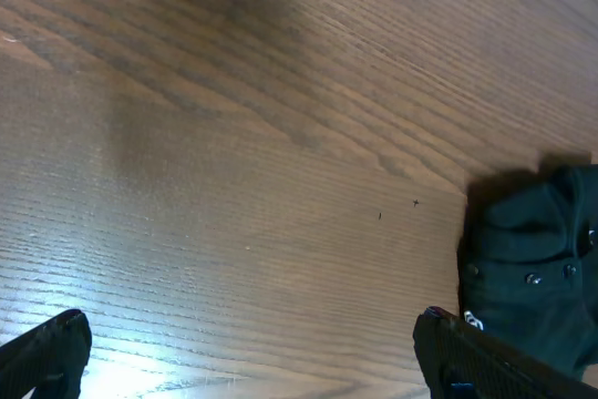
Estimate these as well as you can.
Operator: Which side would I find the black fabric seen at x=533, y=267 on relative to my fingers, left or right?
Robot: Right
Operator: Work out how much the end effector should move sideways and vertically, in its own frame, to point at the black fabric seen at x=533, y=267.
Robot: Right: 230 millimeters and down: 107 millimeters
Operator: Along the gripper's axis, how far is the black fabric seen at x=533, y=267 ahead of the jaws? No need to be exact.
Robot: ~169 millimeters
